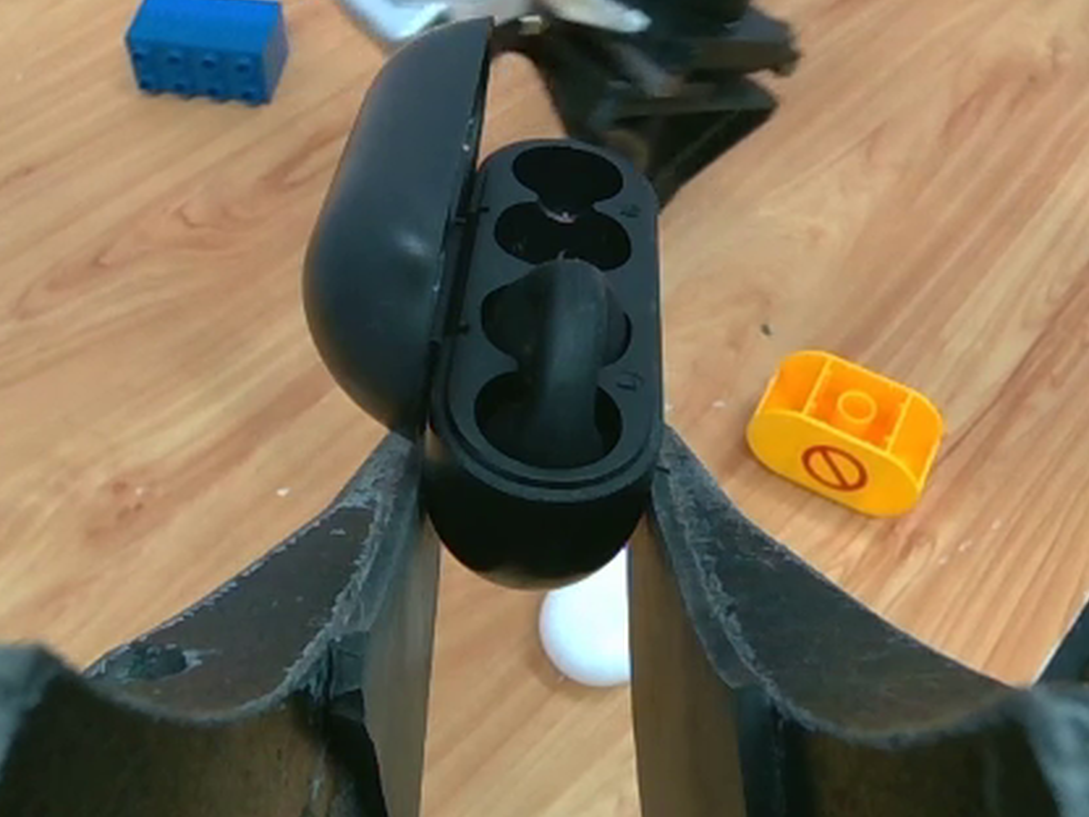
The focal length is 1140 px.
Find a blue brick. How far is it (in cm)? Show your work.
Location: (208, 43)
Edge pixels: (126, 38), (285, 54)
Apparent size = √((285 - 126)² + (54 - 38)²) = 160 px
Actual size ≈ 7.1 cm
Distance from the camera = focal length · actual size / apparent size = 1140 · 7.1 / 160 = 50.6 cm
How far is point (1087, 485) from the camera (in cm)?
42.9
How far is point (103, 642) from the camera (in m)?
0.369
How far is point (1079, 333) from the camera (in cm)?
47.7
